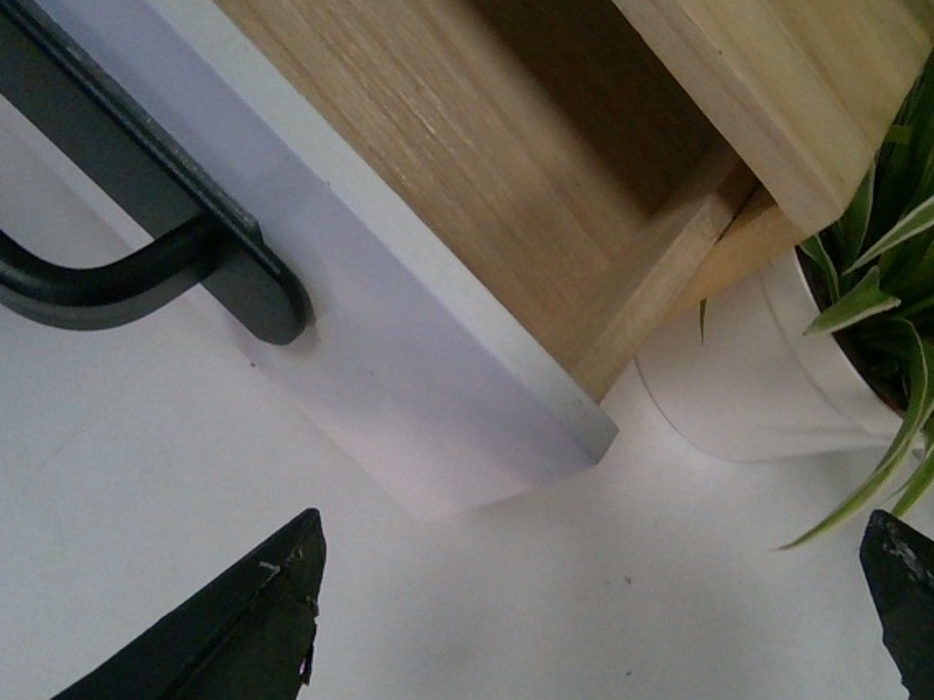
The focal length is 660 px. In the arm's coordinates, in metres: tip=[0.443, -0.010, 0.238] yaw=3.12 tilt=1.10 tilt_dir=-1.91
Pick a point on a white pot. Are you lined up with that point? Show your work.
White pot: at (743, 389)
Going straight down, the gripper lands at: (271, 640)
Offset right in the image ~ 0.192 m
Offset up in the image ~ 0.125 m
Image right, in the arm's axes = (cos(yaw), sin(yaw)) = (cos(3.12), sin(3.12)) = (-1.000, 0.022)
Image up, in the arm's axes = (-sin(yaw), cos(yaw)) = (-0.022, -1.000)
Move = offset right * image right + offset up * image up = 0.192 * (-1.000, 0.022) + 0.125 * (-0.022, -1.000) = (-0.195, -0.121) m
Target = tip + move = (0.443, -0.010) + (-0.195, -0.121) = (0.248, -0.131) m
Length of the move = sqrt((-0.195)**2 + (-0.121)**2) = 0.229 m
Lined up (within 0.02 m)? 0.229 >= 0.02, so no
